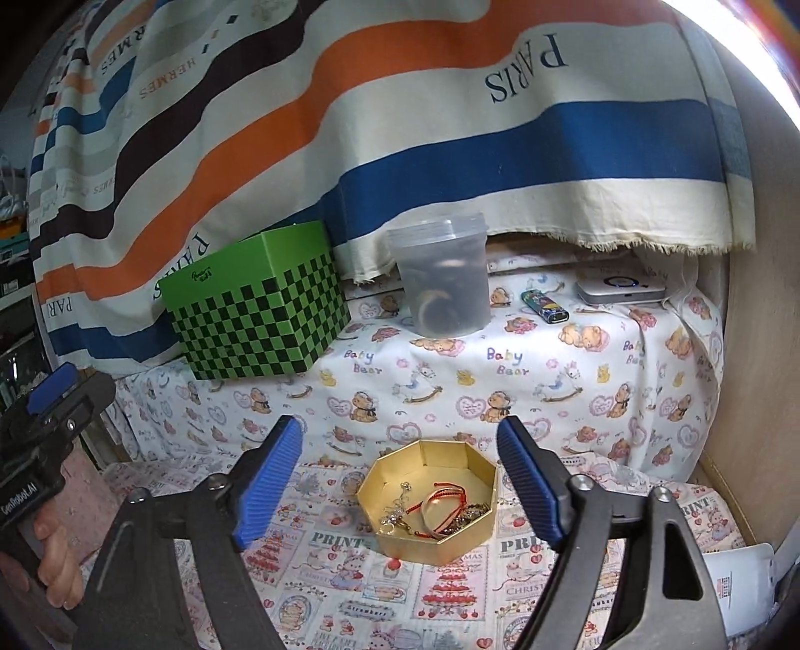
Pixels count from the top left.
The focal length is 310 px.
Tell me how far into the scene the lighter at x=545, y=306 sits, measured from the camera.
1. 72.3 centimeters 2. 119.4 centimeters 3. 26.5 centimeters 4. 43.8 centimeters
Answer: 3
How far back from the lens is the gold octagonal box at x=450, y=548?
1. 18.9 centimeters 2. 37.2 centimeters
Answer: 1
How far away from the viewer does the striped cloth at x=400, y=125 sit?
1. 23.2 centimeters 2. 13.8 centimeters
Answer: 1
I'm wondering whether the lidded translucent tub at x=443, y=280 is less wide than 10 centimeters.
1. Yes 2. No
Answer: 1
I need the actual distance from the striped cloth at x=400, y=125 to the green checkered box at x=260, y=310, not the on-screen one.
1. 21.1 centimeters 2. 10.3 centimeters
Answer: 1
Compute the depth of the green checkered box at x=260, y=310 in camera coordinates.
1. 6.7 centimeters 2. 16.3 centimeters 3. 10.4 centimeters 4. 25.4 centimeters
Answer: 4
